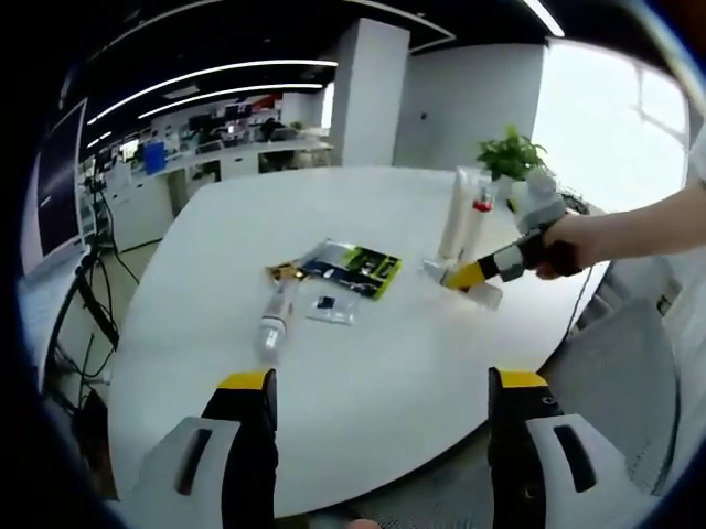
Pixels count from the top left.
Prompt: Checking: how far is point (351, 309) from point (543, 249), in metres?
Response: Around 0.256 m

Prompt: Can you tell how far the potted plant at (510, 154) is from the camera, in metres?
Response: Around 0.827 m

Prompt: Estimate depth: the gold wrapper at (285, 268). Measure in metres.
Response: Around 0.365 m

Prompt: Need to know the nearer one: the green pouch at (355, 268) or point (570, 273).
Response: Point (570, 273)

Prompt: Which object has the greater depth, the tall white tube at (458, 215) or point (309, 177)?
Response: Point (309, 177)

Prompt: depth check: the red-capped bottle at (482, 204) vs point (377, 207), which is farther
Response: Point (377, 207)

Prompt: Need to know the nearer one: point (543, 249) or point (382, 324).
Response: Point (543, 249)

